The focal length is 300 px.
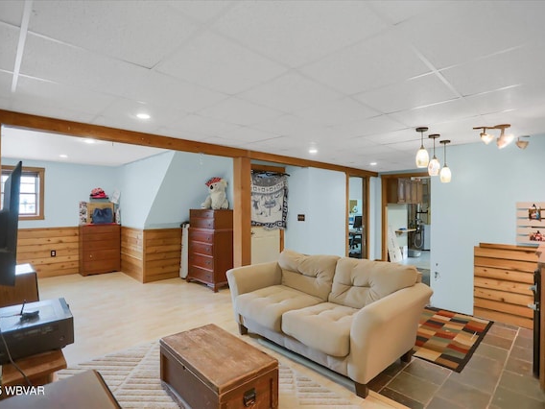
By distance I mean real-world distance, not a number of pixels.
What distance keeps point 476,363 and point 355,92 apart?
2.65 m

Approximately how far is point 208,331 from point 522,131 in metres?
3.92

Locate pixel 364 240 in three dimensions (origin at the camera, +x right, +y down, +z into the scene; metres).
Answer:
(2.24, 0.88, 7.32)

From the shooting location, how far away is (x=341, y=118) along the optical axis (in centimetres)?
290

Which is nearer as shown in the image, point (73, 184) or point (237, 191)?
point (237, 191)

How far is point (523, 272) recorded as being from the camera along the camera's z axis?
11.7ft

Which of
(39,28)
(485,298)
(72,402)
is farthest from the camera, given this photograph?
(485,298)

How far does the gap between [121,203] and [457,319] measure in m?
6.41

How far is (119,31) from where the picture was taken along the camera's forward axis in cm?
145

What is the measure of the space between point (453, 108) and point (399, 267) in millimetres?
1487

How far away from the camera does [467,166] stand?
405cm

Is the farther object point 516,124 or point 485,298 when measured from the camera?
point 485,298

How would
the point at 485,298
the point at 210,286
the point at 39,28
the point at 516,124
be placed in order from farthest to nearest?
1. the point at 210,286
2. the point at 485,298
3. the point at 516,124
4. the point at 39,28

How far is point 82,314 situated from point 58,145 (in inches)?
96.6

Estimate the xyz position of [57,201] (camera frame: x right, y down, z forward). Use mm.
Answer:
(-4331, -67, 6029)

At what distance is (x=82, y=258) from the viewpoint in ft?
19.7

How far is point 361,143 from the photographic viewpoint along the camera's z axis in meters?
4.04

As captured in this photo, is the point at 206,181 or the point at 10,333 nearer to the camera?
the point at 10,333

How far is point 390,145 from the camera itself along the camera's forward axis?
416 centimetres

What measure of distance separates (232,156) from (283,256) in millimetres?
1694

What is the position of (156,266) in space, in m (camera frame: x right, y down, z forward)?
(-2.18, 1.17, 5.65)

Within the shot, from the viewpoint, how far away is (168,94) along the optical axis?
7.50 feet

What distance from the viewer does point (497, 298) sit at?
3.76m
